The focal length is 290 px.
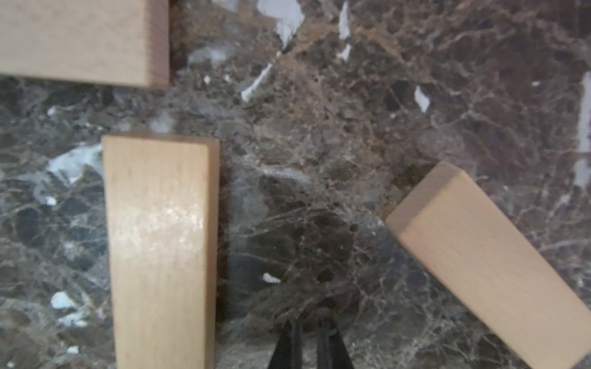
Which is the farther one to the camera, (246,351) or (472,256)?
(246,351)

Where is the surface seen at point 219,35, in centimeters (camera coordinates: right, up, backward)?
(-2.3, 4.3, -8.8)

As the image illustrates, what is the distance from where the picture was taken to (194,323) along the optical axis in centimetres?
9.7

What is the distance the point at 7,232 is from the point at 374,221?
128 mm

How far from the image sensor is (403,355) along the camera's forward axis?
12.1 centimetres

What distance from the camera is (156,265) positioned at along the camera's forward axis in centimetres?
9.1

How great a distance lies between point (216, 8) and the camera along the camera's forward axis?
86 mm

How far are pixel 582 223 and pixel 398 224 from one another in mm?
79

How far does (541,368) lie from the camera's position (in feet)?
0.35

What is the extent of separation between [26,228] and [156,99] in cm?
6.3

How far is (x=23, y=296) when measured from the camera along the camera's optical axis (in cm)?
11.0

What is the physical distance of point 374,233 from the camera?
0.349ft

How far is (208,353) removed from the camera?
106mm

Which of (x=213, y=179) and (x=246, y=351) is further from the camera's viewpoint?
(x=246, y=351)

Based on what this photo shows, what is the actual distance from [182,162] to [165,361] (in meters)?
0.07

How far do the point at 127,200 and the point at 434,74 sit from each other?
102 millimetres

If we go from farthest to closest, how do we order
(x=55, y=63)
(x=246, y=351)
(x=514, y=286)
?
(x=246, y=351)
(x=514, y=286)
(x=55, y=63)

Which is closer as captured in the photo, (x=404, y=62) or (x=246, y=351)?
(x=404, y=62)

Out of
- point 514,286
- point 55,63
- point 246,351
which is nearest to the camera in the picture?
point 55,63

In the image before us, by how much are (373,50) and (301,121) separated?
3.1 centimetres

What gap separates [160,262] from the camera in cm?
9.1

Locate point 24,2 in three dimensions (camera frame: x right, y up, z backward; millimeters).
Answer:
(-66, 42, -71)

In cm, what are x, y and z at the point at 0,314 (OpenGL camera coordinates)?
(-10.8, -4.4, -11.2)
